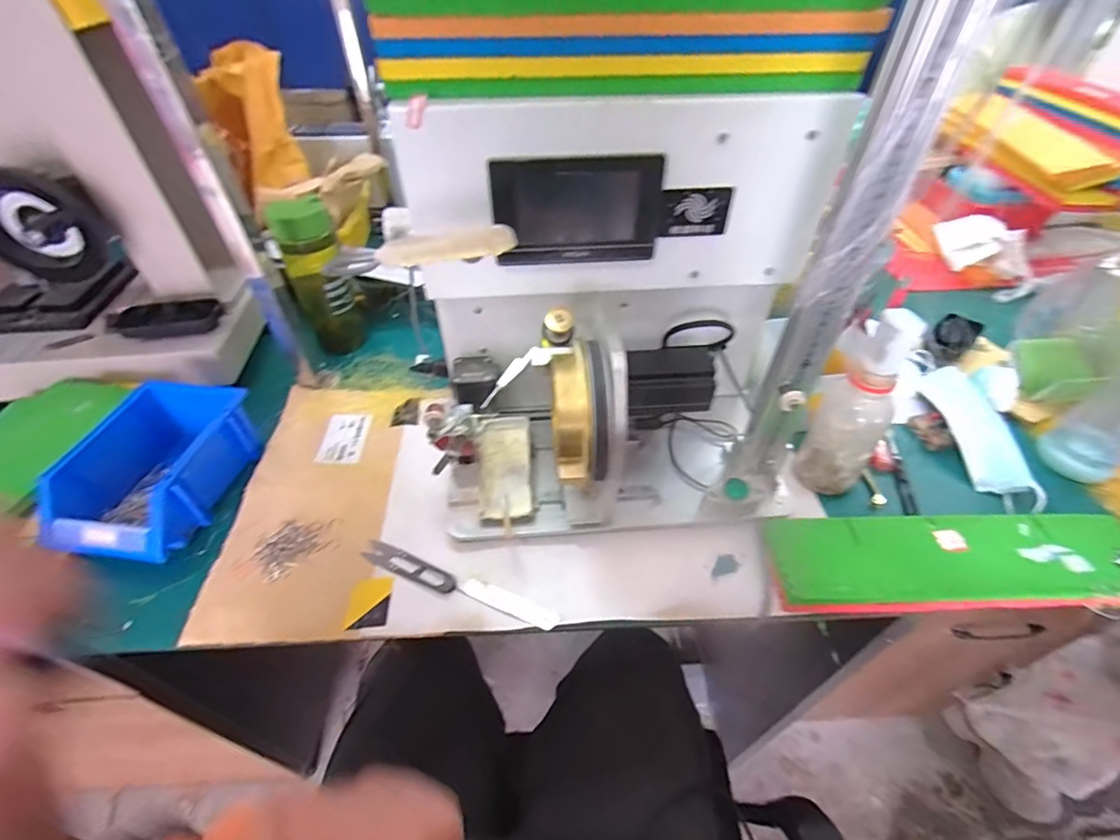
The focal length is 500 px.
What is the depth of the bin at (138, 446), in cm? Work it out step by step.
Opposite edges: (66, 551), (243, 388)
True span ≈ 24.3 cm
Span in pixels = √((243 - 66)² + (551 - 388)²) = 241 px
Distance = focal length × true span / span in pixels = 500 × 24.3 / 241 = 50.4 cm
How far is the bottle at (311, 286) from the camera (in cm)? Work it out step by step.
Opposite edges: (288, 198), (350, 353)
True span ≈ 22.1 cm
Span in pixels = √((350 - 288)² + (353 - 198)²) = 167 px
Distance = focal length × true span / span in pixels = 500 × 22.1 / 167 = 66.2 cm
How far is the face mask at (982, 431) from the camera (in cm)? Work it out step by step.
Opposite edges: (946, 366), (1031, 513)
True span ≈ 19.2 cm
Span in pixels = √((1031 - 946)² + (513 - 366)²) = 170 px
Distance = focal length × true span / span in pixels = 500 × 19.2 / 170 = 56.5 cm
